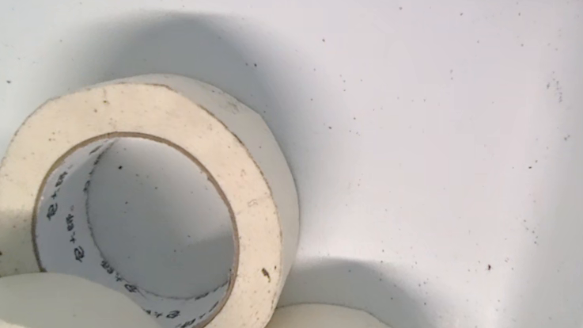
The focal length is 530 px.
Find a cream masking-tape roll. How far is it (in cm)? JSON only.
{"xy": [171, 110], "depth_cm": 19.0}
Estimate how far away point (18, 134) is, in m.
0.196
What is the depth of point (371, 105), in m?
0.221
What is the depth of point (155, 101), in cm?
18.9
